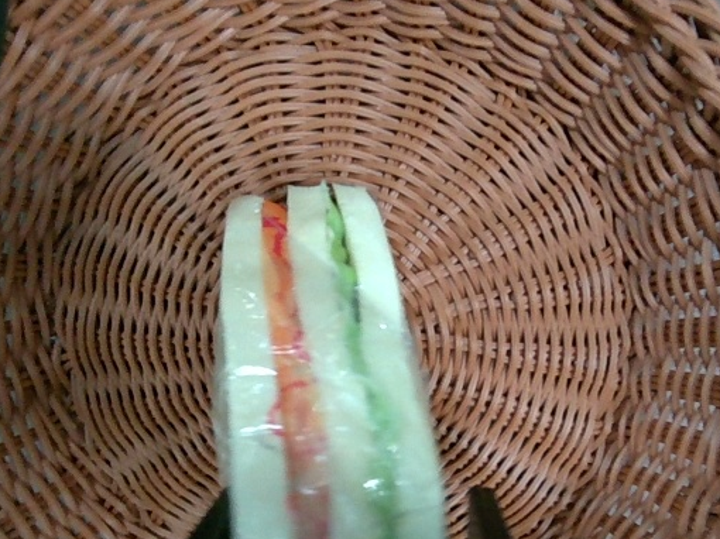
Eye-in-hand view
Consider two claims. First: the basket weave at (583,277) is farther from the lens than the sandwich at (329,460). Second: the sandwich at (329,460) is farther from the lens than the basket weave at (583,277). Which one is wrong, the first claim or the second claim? The second claim.
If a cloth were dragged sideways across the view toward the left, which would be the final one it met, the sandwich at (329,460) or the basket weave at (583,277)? The sandwich.
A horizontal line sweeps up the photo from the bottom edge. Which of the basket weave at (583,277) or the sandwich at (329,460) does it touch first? The sandwich.
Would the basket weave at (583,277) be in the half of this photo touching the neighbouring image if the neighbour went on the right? Yes.
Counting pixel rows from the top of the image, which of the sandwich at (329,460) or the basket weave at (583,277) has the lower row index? The basket weave.
